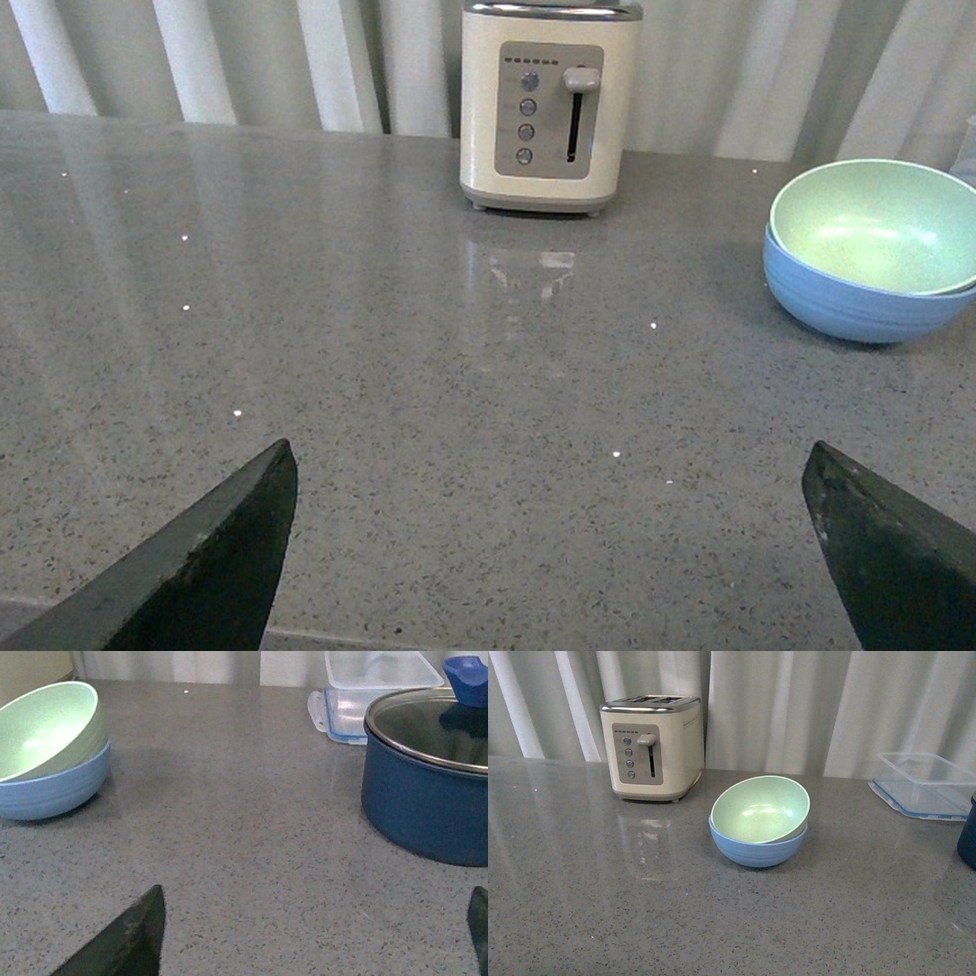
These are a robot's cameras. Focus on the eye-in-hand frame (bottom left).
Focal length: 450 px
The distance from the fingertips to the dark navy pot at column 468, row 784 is 0.240 metres.
